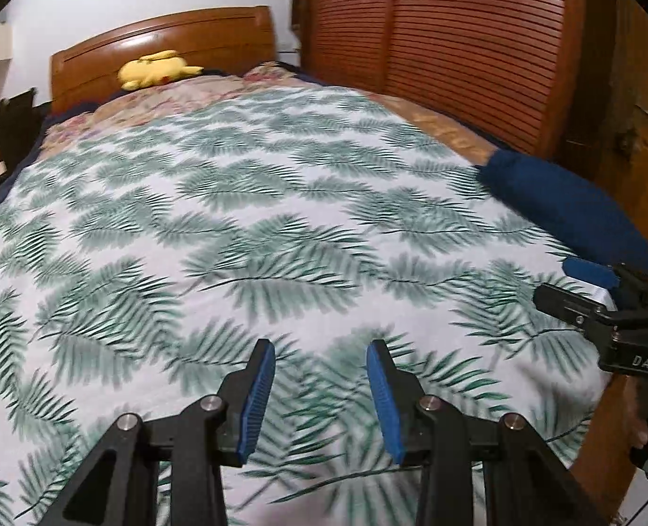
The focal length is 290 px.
The depth gap between the spot at pixel column 493, row 290 and the farther spot at pixel column 142, row 88 is 32.8 inches.
Checking the spot at pixel column 158, row 96 against the spot at pixel column 242, row 338, the farther from the camera turns out to be the spot at pixel column 158, row 96.
The photo places the spot at pixel column 534, row 89 at a depth of 19.8 inches.
As far as I can tell, the spot at pixel column 247, row 147 is 21.6 inches from the camera.
In camera coordinates, the spot at pixel column 413, row 423 has a depth of 2.8 inches.
A straight line from the spot at pixel column 242, row 338 to the spot at pixel column 247, row 147 would be 17.6 inches long.
